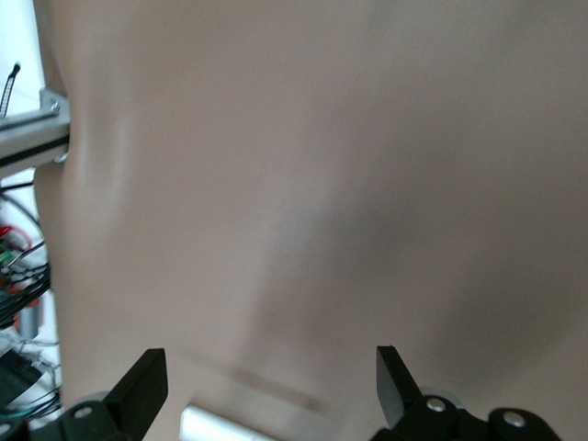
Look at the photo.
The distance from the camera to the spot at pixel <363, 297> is 388 millimeters.
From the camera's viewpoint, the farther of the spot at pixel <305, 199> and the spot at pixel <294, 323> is the spot at pixel <294, 323>.
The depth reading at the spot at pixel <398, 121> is 295 millimeters.
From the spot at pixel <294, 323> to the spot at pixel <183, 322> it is 164 millimeters.
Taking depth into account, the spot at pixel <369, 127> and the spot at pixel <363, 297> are 184 millimeters apart.
